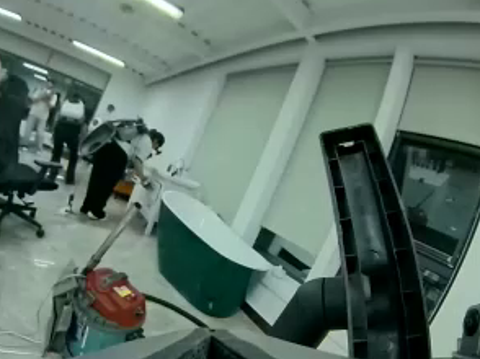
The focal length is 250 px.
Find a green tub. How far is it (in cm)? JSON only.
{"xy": [201, 257], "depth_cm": 180.2}
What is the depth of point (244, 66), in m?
3.168
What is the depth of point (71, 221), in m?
2.381
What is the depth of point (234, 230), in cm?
246.0
